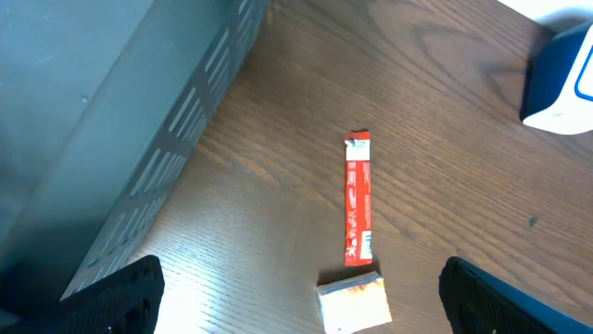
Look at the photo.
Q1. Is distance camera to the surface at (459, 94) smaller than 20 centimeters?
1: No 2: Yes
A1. 1

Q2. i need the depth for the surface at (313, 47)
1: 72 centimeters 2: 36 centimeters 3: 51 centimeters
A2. 2

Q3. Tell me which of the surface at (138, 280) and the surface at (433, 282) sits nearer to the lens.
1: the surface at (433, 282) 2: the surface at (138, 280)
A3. 2

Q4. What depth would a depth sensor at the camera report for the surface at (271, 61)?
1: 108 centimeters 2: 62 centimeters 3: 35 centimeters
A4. 3

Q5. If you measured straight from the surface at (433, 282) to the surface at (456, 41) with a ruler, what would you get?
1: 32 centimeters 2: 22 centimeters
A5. 1

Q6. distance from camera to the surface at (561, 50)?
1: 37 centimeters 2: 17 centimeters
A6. 1

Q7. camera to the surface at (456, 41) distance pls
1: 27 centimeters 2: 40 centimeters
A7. 2

